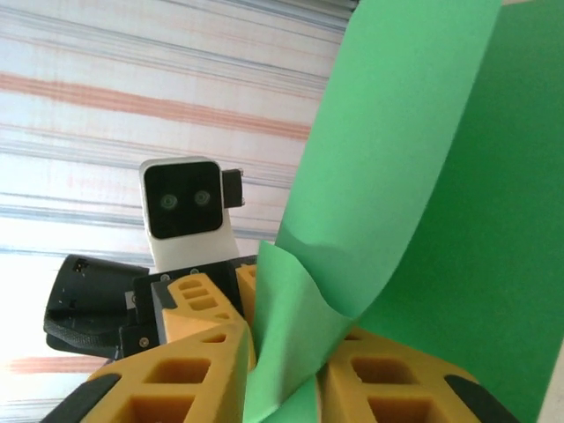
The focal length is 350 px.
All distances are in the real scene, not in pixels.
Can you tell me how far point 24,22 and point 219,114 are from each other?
1.117ft

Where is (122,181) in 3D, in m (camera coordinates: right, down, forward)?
(-0.290, -0.052, 0.638)

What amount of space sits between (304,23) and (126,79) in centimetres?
34.9

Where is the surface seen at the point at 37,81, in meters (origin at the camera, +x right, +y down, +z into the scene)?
(-0.409, -0.216, 0.580)

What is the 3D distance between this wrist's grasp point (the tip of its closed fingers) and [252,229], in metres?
0.625

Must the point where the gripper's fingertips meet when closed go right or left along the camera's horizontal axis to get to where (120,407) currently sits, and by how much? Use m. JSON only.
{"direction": "left", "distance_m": 0.027}

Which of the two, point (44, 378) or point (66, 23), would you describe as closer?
point (66, 23)

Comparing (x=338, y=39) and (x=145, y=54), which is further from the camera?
(x=338, y=39)

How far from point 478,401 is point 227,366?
45 millimetres

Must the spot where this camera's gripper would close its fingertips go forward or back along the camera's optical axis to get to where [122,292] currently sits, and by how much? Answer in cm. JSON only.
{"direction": "forward", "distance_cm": 14.9}

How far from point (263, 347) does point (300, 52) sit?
2.220 feet

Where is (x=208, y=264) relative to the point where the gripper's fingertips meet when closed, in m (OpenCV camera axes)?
(-0.039, -0.004, 0.094)

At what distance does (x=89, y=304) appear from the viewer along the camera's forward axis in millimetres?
233

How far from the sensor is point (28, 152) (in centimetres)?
59.5

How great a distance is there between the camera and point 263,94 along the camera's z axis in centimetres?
67.3

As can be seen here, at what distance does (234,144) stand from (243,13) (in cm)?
24.1

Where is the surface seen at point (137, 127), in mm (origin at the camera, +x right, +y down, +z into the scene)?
(-261, -150, 630)

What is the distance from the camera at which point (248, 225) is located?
712 mm

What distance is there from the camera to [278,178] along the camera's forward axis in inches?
27.90

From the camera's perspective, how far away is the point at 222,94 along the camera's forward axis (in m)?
0.656

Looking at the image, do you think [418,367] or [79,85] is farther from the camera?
[79,85]

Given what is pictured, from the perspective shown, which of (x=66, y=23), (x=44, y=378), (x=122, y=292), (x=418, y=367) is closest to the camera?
(x=418, y=367)

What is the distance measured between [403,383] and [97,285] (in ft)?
0.747

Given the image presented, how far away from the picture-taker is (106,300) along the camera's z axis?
0.237 m

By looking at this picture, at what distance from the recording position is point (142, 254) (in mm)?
666

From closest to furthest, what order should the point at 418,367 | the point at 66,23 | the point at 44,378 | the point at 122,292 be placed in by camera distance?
1. the point at 418,367
2. the point at 122,292
3. the point at 66,23
4. the point at 44,378

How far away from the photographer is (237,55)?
65.0 centimetres
